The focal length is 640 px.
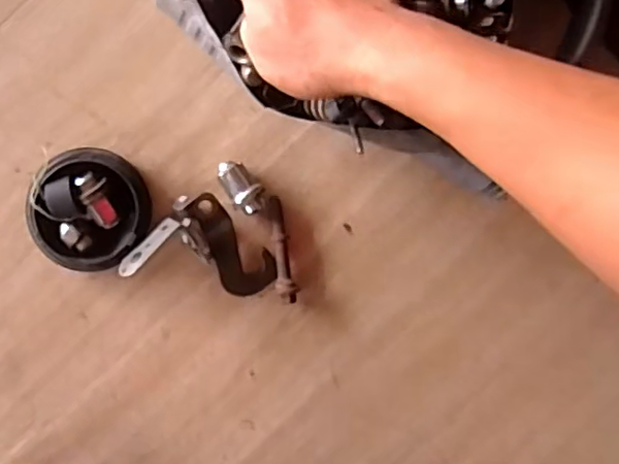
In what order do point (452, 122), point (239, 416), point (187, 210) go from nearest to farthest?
point (452, 122)
point (187, 210)
point (239, 416)

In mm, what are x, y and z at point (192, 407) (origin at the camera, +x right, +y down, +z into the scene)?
(-99, 140, 533)

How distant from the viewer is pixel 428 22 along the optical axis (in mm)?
319

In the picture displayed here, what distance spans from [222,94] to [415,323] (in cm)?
24.2

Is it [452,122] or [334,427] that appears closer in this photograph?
[452,122]

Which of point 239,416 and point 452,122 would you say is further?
point 239,416

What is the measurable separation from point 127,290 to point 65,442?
13.4 cm

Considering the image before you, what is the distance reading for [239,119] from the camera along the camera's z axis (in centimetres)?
49.5

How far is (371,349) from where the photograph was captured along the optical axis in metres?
0.551

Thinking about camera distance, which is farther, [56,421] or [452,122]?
[56,421]

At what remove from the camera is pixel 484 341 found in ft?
1.852

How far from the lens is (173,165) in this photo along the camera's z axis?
19.59 inches

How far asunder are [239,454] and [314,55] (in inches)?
13.91

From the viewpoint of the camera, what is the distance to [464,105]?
0.303 metres

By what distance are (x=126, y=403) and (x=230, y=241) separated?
16.0cm

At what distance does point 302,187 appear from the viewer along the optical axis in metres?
0.519

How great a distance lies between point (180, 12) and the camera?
40.5 cm

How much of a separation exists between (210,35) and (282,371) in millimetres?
281

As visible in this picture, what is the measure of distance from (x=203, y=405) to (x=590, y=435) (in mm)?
322

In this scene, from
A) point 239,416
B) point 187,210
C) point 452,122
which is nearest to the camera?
point 452,122

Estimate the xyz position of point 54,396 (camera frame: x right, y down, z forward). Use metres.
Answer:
(-0.208, 0.131, 0.511)

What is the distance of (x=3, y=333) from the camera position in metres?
0.493

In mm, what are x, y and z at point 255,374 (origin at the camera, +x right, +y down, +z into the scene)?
(-48, 114, 539)
